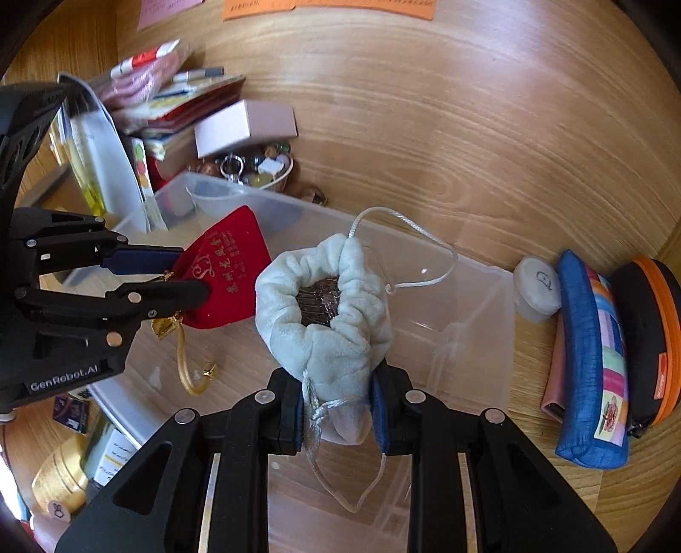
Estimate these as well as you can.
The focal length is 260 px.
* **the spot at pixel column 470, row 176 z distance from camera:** 20.0 cm
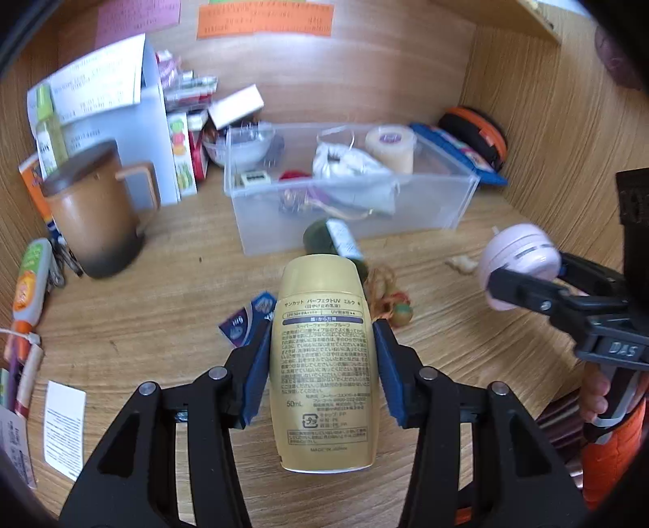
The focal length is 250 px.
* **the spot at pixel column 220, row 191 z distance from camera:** 29.6 cm
